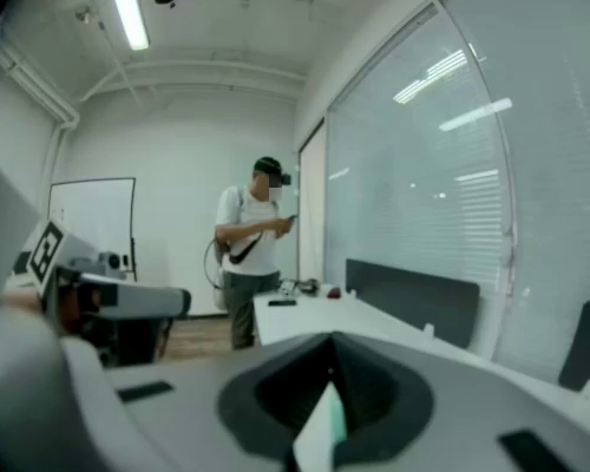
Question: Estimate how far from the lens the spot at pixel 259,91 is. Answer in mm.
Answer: roughly 2577 millimeters

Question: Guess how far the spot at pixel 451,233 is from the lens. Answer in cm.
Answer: roughly 49 centimeters

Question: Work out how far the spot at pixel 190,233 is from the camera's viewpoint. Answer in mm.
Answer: roughly 2388 millimeters

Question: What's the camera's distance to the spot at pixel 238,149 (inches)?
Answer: roughly 100 inches

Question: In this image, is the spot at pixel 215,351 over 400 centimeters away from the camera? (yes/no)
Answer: no

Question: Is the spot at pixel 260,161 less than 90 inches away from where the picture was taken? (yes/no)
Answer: yes

